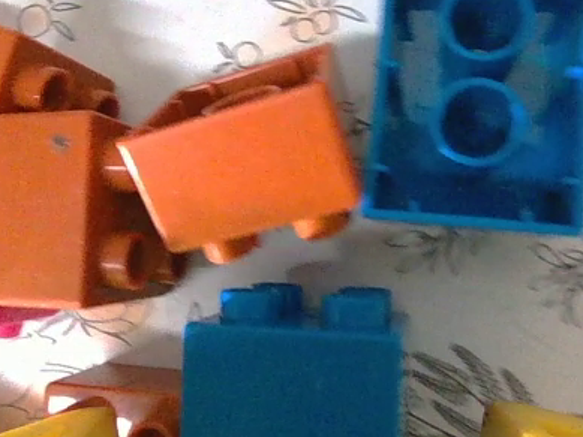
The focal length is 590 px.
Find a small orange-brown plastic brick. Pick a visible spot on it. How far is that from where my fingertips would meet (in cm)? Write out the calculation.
Where the fingertips would meet: at (301, 436), depth ≈ 9.3 cm
Small orange-brown plastic brick: at (240, 157), depth ≈ 8.3 cm
Forward = object depth − fingertip depth = 8.3 − 9.3 = -1.0 cm
Right of the fingertips ≈ -0.9 cm
Down from the fingertips ≈ -4.4 cm
Total distance = √(forward² + right² + down²) = √((-1.0)² + (-0.9)² + (-4.4)²) = 4.6 cm
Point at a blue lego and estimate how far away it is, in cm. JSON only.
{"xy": [490, 27], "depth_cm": 9.4}
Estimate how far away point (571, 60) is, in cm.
9.0
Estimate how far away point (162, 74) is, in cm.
12.4
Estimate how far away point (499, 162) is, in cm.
8.6
